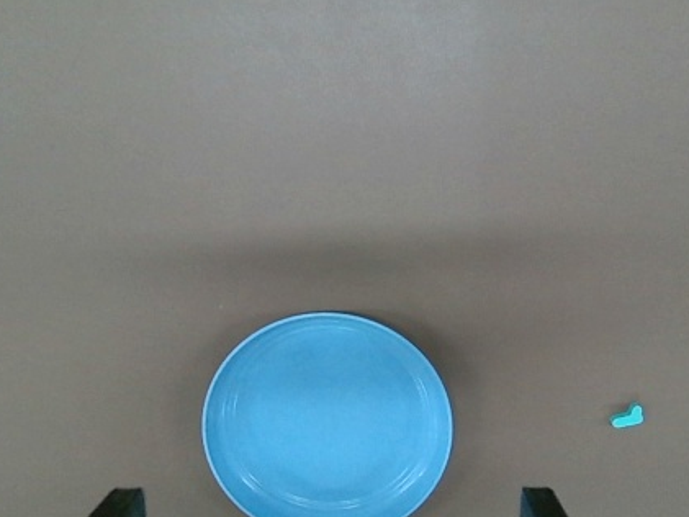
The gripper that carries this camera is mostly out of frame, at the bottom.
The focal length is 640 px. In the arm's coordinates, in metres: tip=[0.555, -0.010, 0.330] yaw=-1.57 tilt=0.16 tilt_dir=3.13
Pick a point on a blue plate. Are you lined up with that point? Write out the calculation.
Blue plate: pixel (328, 422)
Where the gripper would land: (362, 237)
Offset right in the image ≈ -0.032 m
Offset up in the image ≈ -0.152 m
Image right, in the arm's axes = (cos(yaw), sin(yaw)) = (cos(-1.57), sin(-1.57)) = (0.001, -1.000)
Image up, in the arm's axes = (-sin(yaw), cos(yaw)) = (1.000, 0.001)
Move = offset right × image right + offset up × image up = -0.032 × (0.001, -1.000) + (-0.152) × (1.000, 0.001) = (-0.152, 0.032) m
Target = tip + move = (0.555, -0.010) + (-0.152, 0.032) = (0.403, 0.022) m
Distance to move = √((-0.152)² + 0.032²) = 0.155 m
Lined up (within 0.02 m)? 0.155 ≥ 0.02, so no
